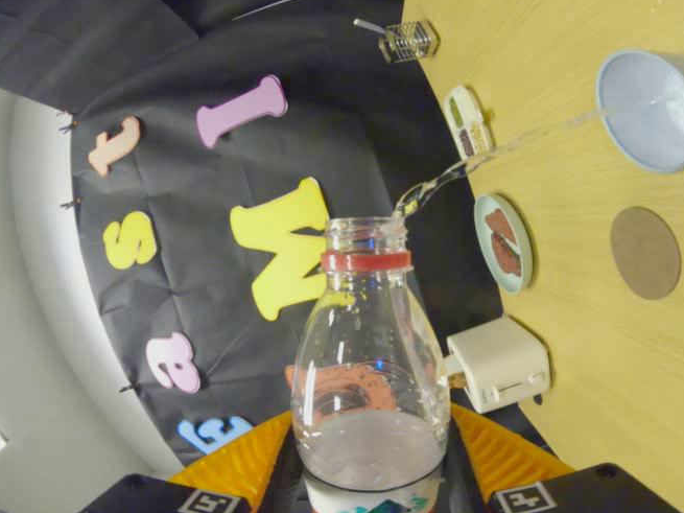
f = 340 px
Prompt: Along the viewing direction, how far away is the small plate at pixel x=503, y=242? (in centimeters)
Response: The camera is 55 cm from the small plate at pixel x=503, y=242.

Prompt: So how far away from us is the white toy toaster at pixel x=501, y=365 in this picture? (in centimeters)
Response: It's about 50 cm away.

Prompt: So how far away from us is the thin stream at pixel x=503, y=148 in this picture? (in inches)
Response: That's 18 in.

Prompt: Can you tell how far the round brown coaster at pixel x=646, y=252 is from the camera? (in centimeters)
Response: Estimated at 20 cm.

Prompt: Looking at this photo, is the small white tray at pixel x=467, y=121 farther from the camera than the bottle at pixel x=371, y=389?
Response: Yes

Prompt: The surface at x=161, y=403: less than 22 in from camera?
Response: No

